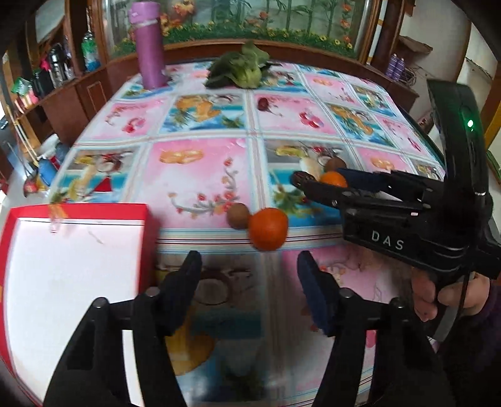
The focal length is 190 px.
Moving the purple bottle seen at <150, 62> over to the orange seen at <268, 225> requires a horizontal shift in the frame to the right.
In this photo, the way the red-rimmed white box seen at <101, 250> must go, left or right, to reach the orange seen at <268, 225> is right.
Sliding the purple bottle over to the orange seen at <268, 225> would move it in the image in this vertical direction: down.
Considering only the image's vertical axis, the way the purple bottle lies from the red-rimmed white box seen at <101, 250> is up.
In distance from the camera, the purple bottle compared with the red-rimmed white box seen at <101, 250> is farther.
In terms of distance from the viewer, the orange seen at <268, 225> is, compared with the purple bottle, closer.
